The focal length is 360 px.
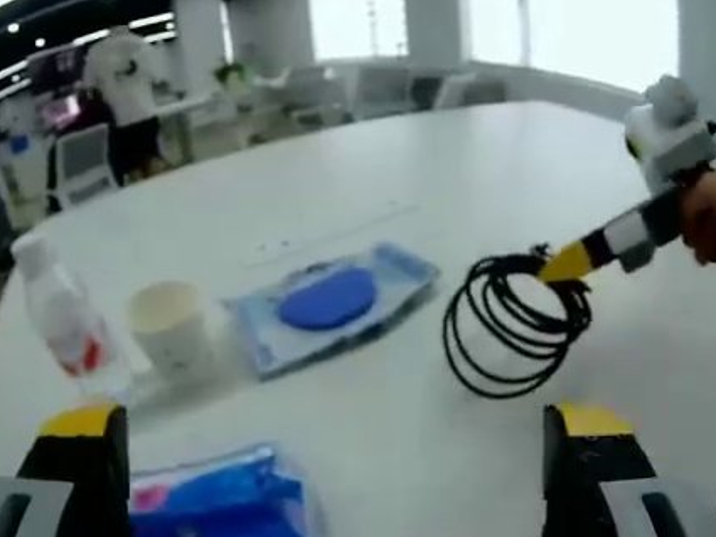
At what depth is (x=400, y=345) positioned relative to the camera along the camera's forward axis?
1.063 feet

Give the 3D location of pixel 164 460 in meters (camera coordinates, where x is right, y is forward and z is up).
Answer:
(-0.148, 0.221, -0.153)

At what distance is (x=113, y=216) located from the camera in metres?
0.643

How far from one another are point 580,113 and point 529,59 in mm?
899

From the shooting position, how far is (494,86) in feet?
7.601

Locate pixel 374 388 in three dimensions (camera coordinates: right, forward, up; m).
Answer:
(0.015, 0.286, -0.099)

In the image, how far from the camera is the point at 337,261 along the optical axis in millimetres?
430

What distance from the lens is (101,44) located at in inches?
60.77

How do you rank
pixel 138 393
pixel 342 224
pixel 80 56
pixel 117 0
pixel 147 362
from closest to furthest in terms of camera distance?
pixel 138 393 < pixel 147 362 < pixel 342 224 < pixel 80 56 < pixel 117 0

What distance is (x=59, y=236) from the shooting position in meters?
0.587

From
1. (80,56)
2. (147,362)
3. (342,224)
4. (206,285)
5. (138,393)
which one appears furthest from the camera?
(80,56)

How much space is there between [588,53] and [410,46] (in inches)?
66.52

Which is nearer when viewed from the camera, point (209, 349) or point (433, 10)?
point (209, 349)

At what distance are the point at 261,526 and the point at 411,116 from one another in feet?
4.251

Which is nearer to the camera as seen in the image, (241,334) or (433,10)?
(241,334)

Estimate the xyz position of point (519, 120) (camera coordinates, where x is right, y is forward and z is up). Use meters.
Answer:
(0.636, 1.202, 0.565)

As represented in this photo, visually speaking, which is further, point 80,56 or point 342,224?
point 80,56

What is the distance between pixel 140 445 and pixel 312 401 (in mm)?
153

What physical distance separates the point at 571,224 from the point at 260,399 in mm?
511

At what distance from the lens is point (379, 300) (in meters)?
0.369

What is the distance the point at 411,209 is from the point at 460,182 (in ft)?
0.534

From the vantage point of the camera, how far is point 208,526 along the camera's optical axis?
16.1 centimetres

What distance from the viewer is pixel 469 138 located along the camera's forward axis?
93.2 cm
